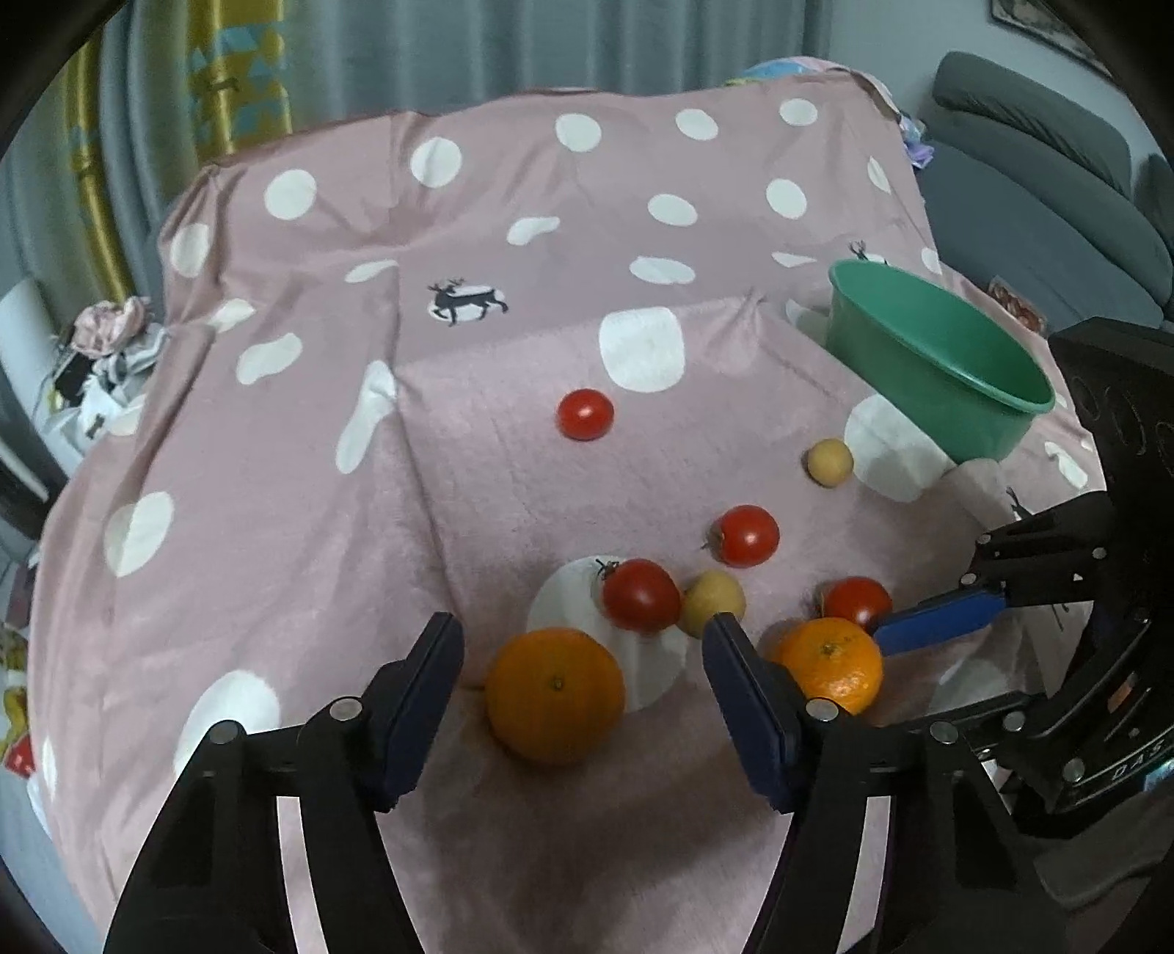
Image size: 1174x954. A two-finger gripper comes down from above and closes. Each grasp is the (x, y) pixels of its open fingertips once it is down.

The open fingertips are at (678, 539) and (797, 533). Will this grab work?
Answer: Yes

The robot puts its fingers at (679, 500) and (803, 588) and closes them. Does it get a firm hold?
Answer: Yes

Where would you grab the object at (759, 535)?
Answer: [[691, 517], [790, 571]]

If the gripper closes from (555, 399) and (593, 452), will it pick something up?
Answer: Yes

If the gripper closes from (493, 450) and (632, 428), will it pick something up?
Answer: No

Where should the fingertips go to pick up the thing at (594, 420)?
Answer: [[539, 429], [625, 409]]

